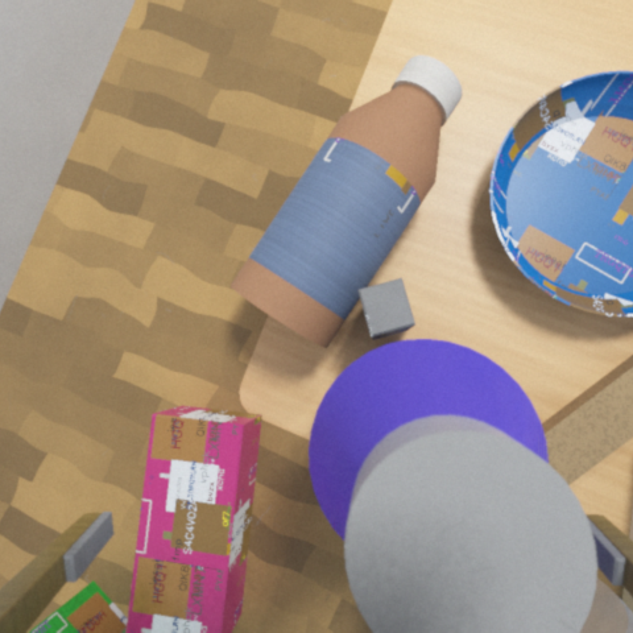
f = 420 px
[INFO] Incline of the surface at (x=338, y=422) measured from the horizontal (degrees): 65
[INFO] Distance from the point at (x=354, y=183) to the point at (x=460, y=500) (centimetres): 13.9
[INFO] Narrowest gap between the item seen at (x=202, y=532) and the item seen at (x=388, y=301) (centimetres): 6.9
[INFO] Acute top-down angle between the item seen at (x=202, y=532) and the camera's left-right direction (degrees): 84
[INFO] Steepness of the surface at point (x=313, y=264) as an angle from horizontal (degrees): 13
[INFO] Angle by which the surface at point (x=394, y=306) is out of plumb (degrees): 90
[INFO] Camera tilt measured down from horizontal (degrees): 80
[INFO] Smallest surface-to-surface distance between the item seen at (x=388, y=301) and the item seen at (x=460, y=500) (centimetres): 0.5
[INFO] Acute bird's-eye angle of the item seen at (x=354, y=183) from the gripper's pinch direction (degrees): 56
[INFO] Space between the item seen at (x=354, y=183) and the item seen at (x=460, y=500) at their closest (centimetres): 1.5
